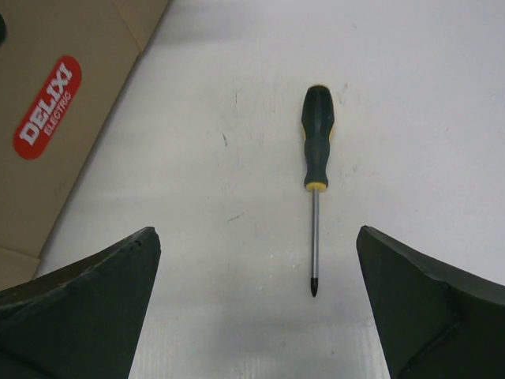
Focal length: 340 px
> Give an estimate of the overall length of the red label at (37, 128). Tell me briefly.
Roughly 77 millimeters at its longest.
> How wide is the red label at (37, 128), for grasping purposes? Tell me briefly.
Maybe 22 millimeters.
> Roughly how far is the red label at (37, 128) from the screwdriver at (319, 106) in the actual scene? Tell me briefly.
Looks like 193 millimeters.
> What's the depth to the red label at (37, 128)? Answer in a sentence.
It's 221 millimeters away.
